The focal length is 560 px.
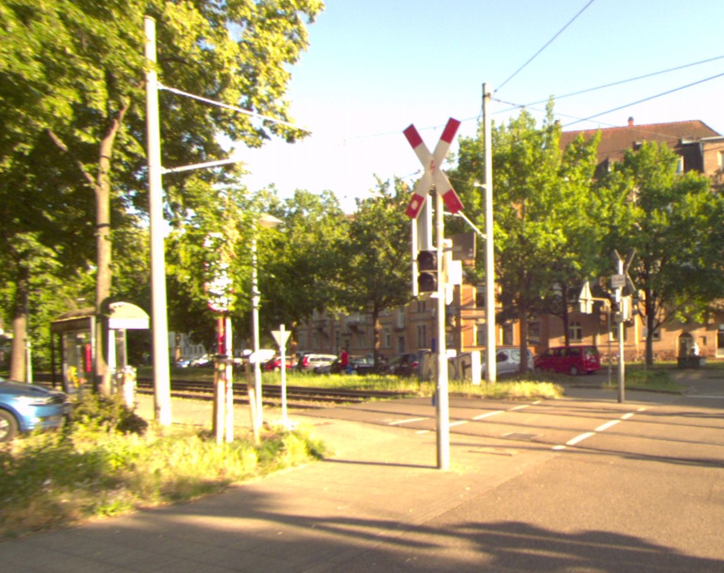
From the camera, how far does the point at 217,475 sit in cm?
758

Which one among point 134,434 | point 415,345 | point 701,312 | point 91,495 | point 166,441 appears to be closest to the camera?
point 91,495

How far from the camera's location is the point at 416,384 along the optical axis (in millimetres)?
20318

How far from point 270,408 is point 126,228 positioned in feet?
23.5

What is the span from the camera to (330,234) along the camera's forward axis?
43.1m

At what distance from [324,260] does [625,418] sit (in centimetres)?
2640

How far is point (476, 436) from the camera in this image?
10117 millimetres

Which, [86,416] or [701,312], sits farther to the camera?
[701,312]

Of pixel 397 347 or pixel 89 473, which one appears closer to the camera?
pixel 89 473

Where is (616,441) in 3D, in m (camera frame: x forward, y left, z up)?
(8.52, -4.28, -2.60)

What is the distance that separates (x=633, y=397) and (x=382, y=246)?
20907 mm

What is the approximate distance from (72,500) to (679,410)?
11.6 metres

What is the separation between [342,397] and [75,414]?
30.8ft

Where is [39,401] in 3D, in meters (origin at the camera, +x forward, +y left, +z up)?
(11.65, 5.54, -2.15)

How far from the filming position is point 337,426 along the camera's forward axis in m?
11.8

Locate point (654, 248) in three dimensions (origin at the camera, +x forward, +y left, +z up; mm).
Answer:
(32308, -18294, 2598)

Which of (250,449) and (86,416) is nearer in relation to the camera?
(250,449)

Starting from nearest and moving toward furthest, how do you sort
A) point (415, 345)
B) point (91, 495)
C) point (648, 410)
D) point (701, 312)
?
point (91, 495)
point (648, 410)
point (701, 312)
point (415, 345)

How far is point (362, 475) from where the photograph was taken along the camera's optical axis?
7684mm

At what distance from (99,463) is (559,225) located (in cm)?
1972

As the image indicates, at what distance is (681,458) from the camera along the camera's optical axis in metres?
6.93

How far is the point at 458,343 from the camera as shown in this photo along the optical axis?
53.3m

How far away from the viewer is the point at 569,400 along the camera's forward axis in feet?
48.0
